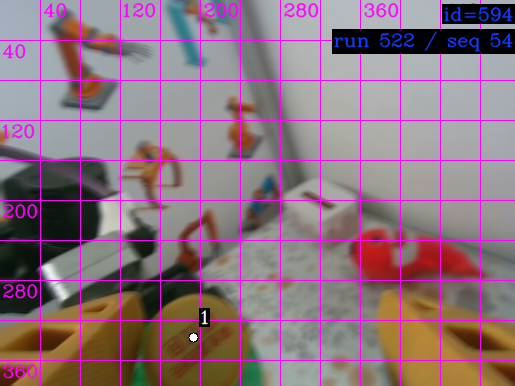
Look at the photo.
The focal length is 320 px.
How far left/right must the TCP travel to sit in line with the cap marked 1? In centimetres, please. About 1.9 cm to the left.
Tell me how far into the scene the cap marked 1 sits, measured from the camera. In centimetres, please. Roughly 8.7 cm.
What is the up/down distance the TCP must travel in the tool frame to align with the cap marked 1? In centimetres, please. Go 0.3 cm down.
